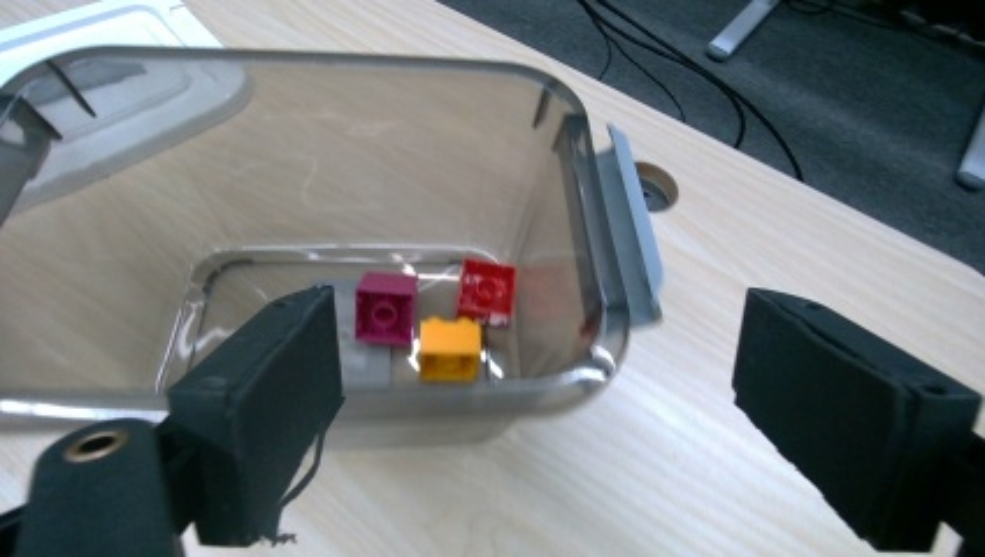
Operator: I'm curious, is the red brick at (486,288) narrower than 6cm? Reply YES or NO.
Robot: YES.
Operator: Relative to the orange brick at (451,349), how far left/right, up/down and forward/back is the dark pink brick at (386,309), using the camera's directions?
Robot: Left 3.9cm, up 1.9cm, forward 2.6cm.
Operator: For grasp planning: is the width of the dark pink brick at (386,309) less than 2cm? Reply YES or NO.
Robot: NO.
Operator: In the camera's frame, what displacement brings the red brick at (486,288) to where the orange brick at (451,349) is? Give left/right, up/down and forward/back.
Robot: Left 1.8cm, down 3.0cm, back 4.1cm.
